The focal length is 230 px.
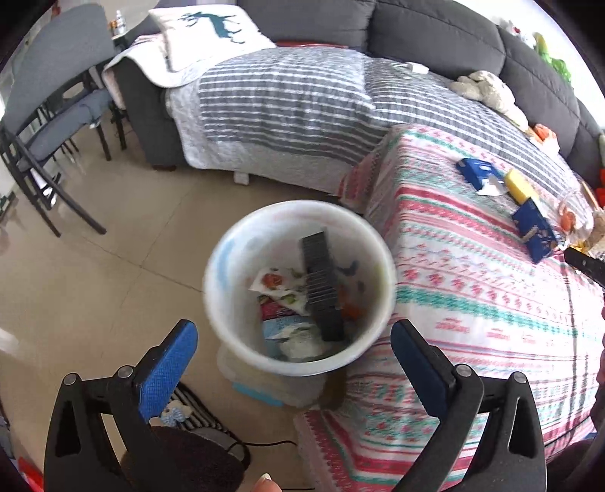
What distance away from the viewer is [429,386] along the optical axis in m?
0.063

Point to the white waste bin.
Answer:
(298,287)

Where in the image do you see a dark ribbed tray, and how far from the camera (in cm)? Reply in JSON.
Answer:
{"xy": [321, 287], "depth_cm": 22.7}

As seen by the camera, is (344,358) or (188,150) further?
(188,150)

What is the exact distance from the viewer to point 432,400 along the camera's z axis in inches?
2.32

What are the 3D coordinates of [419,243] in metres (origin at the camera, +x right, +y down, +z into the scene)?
(0.134, -0.012, 0.228)

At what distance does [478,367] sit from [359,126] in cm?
46.2

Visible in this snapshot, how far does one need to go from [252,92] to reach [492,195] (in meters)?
0.523

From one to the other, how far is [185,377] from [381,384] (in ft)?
1.417

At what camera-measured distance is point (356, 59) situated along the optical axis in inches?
20.52

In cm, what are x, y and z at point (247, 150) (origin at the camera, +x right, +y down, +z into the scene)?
(-13.1, -27.6, 56.6)

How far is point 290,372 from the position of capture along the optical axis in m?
0.169

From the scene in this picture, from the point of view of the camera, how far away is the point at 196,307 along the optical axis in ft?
1.649

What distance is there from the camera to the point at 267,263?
1.042ft

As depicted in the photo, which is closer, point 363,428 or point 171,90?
point 363,428

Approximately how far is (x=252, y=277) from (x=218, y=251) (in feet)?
0.265

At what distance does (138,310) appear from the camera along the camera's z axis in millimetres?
489

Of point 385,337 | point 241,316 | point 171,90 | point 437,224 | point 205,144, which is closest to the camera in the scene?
point 385,337

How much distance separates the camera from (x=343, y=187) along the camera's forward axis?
50.0 cm

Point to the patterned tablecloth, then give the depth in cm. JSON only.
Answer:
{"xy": [472, 302], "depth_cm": 18.8}
